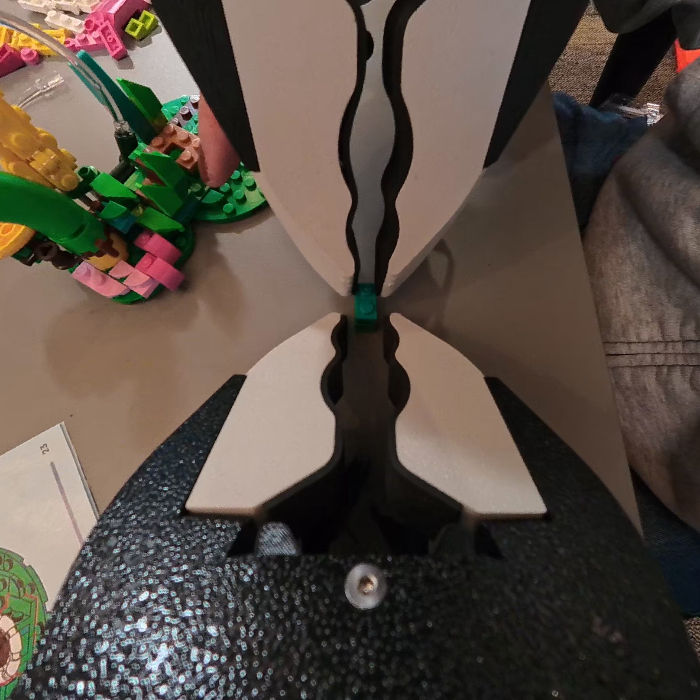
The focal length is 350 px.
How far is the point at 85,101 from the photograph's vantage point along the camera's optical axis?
181 mm

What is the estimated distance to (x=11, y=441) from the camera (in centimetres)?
14.0

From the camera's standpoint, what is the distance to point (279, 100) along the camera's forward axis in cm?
7.9

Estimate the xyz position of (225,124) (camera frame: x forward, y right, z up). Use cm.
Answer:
(8.2, -2.9, 5.3)

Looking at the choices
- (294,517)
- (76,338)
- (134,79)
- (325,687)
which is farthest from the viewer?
(134,79)

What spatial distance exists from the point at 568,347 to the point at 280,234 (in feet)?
0.441

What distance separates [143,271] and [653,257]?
0.864ft

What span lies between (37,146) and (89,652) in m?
0.144

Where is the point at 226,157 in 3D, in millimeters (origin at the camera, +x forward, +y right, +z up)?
(103, -36, 57)

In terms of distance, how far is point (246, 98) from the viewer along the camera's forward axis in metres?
0.079

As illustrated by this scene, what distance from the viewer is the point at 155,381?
0.144m

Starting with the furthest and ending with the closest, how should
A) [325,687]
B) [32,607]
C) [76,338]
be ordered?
[76,338], [32,607], [325,687]

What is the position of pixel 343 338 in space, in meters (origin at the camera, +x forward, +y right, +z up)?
(0.123, -0.002, 0.004)

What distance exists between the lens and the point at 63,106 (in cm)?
18.1

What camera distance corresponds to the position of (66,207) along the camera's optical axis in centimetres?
12.1

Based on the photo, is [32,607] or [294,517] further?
[32,607]

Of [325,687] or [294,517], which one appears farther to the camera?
[294,517]

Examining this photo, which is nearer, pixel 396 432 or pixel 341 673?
pixel 341 673

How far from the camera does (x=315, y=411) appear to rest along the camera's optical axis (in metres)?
0.084

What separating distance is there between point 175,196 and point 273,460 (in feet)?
0.393

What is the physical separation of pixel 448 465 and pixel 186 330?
0.122 meters

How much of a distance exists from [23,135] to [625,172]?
28.8 cm

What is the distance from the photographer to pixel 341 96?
0.261 feet
